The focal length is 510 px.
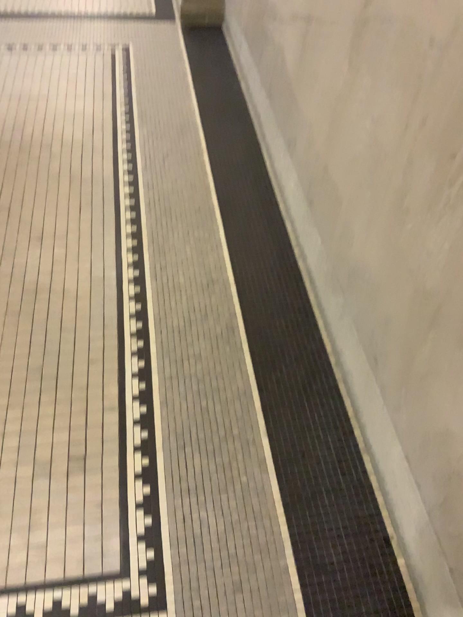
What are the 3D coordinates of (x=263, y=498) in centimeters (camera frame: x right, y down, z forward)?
(8, 51, 138)

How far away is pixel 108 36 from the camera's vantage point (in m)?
3.05

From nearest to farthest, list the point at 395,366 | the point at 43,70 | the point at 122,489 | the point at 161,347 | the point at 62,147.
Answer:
the point at 395,366
the point at 122,489
the point at 161,347
the point at 62,147
the point at 43,70

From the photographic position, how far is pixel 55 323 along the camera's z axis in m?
1.70

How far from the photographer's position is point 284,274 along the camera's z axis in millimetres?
1926

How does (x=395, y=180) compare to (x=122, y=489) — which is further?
(x=122, y=489)

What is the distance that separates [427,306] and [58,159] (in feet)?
5.90

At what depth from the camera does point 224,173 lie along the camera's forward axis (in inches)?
90.0

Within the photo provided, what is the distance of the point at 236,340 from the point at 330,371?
0.32m

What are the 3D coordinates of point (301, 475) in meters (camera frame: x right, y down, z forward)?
(0.19, 0.47, 1.44)

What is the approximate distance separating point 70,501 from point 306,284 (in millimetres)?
1068

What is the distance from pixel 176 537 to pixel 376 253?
881 mm

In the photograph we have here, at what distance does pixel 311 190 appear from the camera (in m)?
1.76

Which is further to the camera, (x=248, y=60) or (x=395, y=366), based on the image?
(x=248, y=60)

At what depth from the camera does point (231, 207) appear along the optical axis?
84.3 inches

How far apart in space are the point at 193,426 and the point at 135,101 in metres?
1.83

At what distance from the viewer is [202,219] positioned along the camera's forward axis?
82.0 inches

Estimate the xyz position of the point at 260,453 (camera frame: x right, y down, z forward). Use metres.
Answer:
(0.08, 0.42, 1.46)

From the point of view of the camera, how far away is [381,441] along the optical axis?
4.49 feet

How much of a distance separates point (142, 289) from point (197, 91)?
4.61ft

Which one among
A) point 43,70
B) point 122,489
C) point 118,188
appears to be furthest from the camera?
point 43,70

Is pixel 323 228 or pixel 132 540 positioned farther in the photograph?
pixel 323 228

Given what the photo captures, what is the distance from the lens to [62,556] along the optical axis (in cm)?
125
